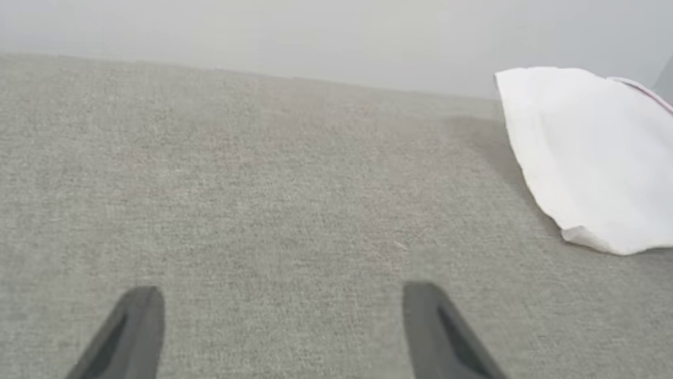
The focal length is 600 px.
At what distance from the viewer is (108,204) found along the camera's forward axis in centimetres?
21.8

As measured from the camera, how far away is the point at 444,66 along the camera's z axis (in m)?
0.60

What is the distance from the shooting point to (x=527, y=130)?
0.30 meters

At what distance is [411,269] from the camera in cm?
22.4

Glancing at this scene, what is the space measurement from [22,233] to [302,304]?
0.10m

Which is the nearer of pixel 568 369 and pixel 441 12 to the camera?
pixel 568 369

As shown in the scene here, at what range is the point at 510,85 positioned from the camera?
1.015 ft

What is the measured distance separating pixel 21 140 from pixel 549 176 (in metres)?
0.23

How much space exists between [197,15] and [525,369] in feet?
1.33

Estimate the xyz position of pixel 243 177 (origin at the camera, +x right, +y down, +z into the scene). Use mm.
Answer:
(-39, -5, 251)

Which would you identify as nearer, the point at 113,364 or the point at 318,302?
the point at 113,364

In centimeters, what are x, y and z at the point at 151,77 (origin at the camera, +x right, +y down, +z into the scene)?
(-9.8, -5.9, 31.4)

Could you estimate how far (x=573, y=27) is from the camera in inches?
24.20

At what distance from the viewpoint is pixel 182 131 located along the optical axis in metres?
0.27

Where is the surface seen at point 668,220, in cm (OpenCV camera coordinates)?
(14.3, 1.3, 27.0)

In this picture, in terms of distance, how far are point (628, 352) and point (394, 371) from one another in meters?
0.09

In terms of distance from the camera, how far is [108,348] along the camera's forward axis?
0.271 ft

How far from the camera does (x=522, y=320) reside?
21.7 cm

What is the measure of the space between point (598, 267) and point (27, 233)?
0.22 meters

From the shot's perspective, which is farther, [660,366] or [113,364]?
[660,366]

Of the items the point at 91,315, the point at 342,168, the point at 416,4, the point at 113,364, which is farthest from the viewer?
the point at 416,4

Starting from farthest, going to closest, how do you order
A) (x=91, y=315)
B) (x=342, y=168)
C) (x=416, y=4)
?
(x=416, y=4), (x=342, y=168), (x=91, y=315)

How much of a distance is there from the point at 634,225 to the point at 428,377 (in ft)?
0.71
